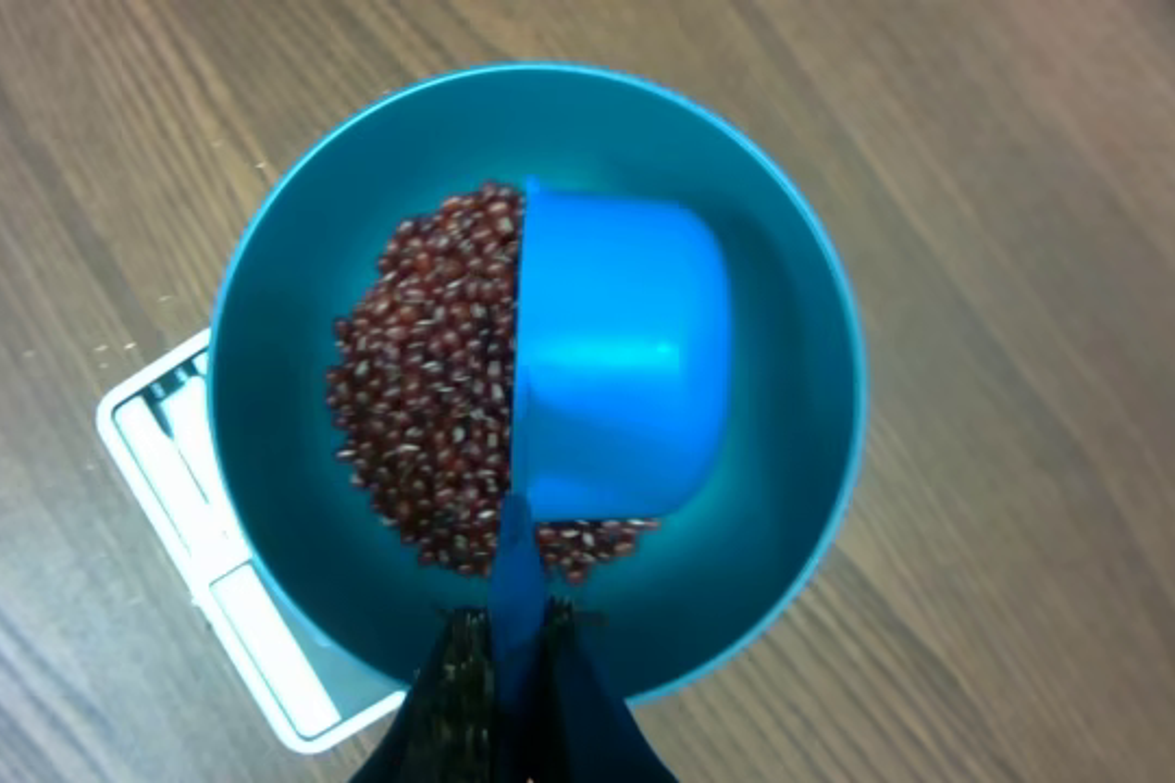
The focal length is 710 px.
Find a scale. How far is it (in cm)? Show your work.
Pixel: (318, 694)
Edges: (145, 367), (345, 736)
Size in pixels = √((345 - 145)² + (736 - 367)²) = 420 px
True size ≈ 15.3 cm
Depth = focal length × true size / size in pixels = 710 × 15.3 / 420 = 25.9 cm
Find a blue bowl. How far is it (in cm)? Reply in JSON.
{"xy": [575, 127], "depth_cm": 20.6}
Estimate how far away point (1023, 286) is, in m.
0.30
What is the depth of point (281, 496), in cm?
19.3
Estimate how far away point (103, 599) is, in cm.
26.6
